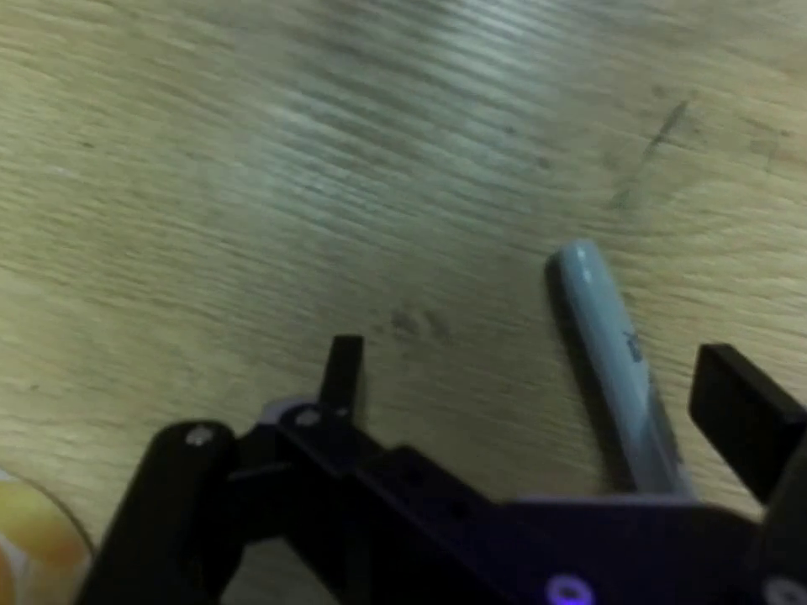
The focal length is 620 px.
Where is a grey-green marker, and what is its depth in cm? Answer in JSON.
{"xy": [592, 295], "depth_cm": 18.1}
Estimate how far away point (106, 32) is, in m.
0.190
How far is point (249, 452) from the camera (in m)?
0.114
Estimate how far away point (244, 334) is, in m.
0.187
